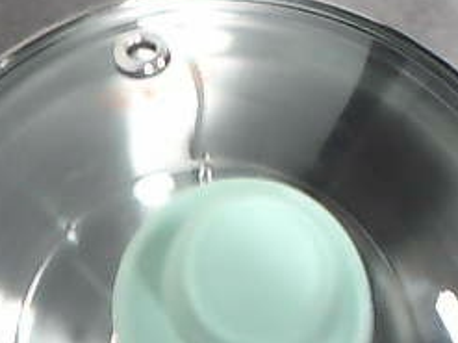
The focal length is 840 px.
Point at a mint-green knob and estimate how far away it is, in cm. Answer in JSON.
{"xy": [245, 310], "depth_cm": 13.9}
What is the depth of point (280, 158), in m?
0.237
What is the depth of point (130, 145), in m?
0.217
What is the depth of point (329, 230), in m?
0.153
